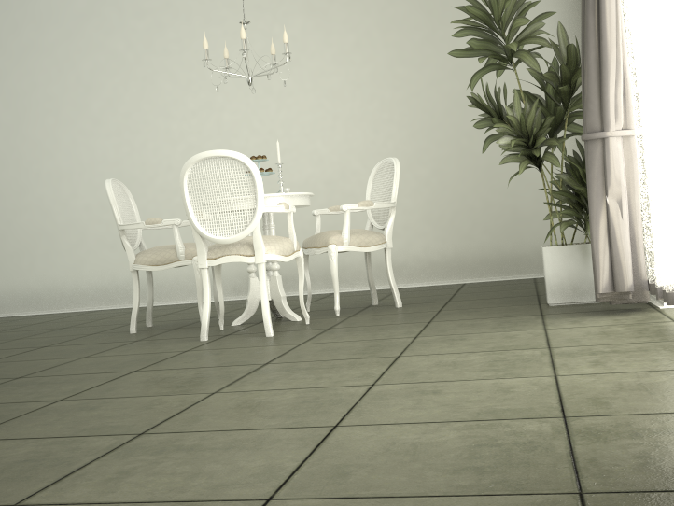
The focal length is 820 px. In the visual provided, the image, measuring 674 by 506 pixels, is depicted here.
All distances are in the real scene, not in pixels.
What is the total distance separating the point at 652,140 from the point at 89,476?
2710 mm

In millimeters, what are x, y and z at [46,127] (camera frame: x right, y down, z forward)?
(-2969, -1284, 8416)

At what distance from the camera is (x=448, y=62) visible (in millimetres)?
7498

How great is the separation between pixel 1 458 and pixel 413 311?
3.37 metres

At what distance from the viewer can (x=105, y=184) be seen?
18.2ft

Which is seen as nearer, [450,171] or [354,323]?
[354,323]

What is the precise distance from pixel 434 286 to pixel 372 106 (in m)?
1.77

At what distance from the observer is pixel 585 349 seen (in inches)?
127

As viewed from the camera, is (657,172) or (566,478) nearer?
(566,478)

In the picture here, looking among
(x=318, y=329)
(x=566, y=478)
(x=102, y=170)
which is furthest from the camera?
(x=102, y=170)

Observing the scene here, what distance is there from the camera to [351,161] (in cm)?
774

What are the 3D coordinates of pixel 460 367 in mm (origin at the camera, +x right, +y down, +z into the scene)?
(460, 424, 3080)

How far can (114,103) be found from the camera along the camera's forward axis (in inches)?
325

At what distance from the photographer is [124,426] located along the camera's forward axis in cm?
258

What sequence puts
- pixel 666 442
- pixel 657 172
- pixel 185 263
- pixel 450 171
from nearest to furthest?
pixel 666 442 → pixel 657 172 → pixel 185 263 → pixel 450 171

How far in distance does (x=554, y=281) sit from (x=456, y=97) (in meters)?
3.04

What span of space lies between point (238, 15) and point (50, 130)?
2.28 meters

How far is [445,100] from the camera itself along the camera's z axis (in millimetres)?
7519

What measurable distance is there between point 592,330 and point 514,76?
4167 mm

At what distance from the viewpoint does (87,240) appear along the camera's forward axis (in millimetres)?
8362

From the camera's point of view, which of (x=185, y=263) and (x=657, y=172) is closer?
(x=657, y=172)

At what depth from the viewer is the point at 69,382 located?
3.59 metres

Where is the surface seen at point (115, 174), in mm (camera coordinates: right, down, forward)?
(-2222, -793, 8272)
